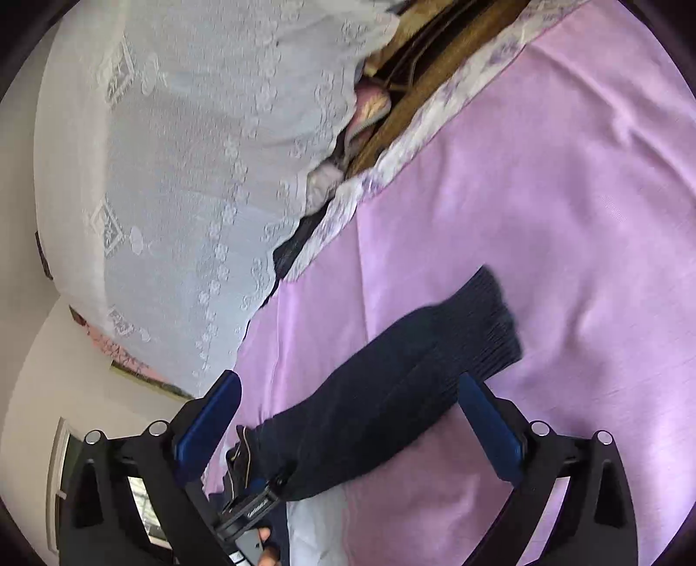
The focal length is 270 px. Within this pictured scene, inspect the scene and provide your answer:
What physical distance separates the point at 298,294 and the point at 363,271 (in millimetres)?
202

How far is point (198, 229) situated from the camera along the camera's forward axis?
0.55 metres

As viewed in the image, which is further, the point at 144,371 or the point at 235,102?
the point at 144,371

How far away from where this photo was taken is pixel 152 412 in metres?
1.32

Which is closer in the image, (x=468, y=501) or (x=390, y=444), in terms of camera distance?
(x=468, y=501)

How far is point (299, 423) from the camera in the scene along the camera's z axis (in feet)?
0.88

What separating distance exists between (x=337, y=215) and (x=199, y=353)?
76.0 centimetres

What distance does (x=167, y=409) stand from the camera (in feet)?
4.62

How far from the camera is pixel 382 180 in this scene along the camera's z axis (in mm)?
270

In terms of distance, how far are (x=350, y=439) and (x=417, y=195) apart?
0.21m

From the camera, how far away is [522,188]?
0.12 m

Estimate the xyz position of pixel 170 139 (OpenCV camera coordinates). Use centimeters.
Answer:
(-36.6, -32.1, 38.4)

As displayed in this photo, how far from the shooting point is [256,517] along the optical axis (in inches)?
7.23

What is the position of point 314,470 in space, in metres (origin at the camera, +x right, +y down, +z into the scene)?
(-0.032, 0.158, 0.205)

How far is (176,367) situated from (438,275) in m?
1.11

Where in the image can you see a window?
(144, 510)

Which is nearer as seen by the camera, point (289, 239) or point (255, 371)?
point (255, 371)

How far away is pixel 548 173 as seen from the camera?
109mm
